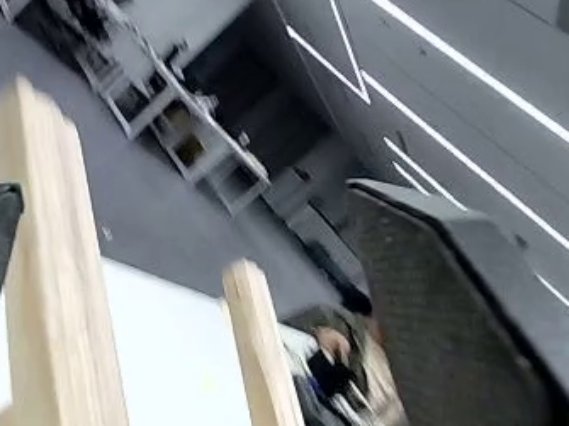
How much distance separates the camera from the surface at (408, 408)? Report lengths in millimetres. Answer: approximately 82 mm
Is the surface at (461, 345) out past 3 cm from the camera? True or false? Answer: true
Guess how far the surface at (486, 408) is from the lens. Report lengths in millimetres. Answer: approximately 63 mm
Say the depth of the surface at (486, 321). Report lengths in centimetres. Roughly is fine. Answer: approximately 6 cm
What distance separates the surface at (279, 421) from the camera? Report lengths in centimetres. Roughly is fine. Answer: approximately 21 cm
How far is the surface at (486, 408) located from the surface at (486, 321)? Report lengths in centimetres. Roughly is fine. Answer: approximately 1 cm
